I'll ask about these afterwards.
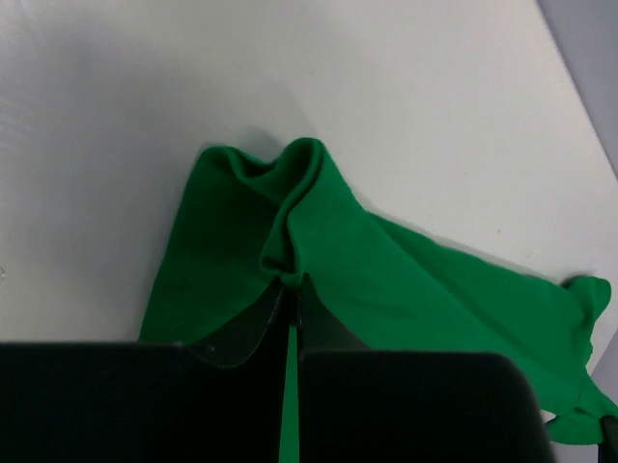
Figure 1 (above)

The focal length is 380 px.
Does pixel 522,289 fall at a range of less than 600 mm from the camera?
yep
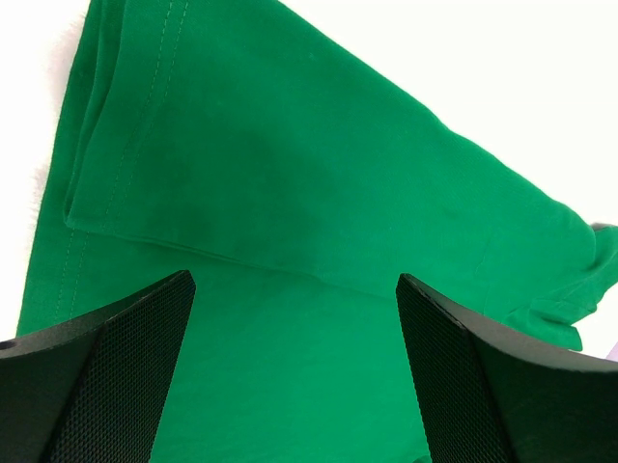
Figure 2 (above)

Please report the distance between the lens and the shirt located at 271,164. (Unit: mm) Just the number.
196
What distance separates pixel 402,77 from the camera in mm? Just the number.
216
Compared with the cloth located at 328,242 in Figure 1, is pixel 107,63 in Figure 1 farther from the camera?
nope
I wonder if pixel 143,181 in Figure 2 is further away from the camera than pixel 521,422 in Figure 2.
yep
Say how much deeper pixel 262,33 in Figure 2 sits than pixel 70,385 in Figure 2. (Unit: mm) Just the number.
93
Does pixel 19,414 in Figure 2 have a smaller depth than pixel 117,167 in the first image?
yep
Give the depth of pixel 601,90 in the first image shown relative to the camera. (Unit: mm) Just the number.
326
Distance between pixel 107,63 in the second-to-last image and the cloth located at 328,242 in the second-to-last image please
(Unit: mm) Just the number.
134
